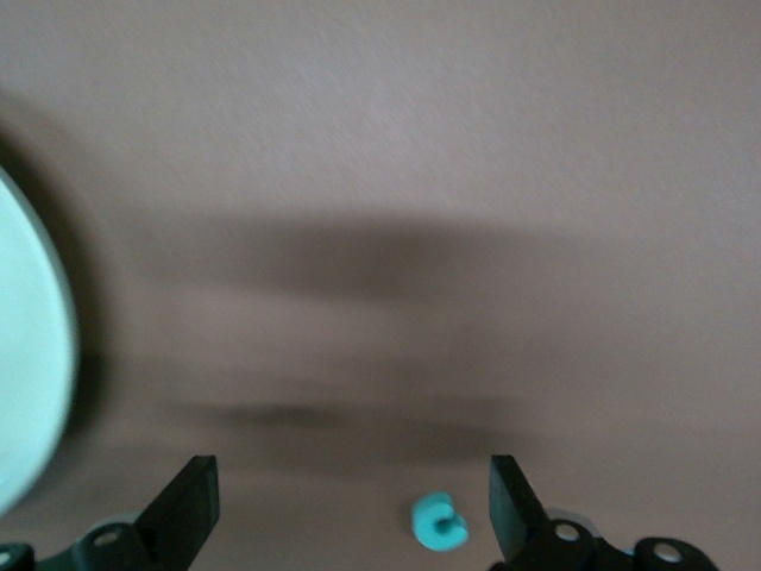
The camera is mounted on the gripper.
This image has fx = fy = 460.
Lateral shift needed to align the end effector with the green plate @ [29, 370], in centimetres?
For the green plate @ [29, 370]: 13.2 cm to the left.
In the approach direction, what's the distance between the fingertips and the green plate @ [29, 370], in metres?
Roughly 0.021 m.
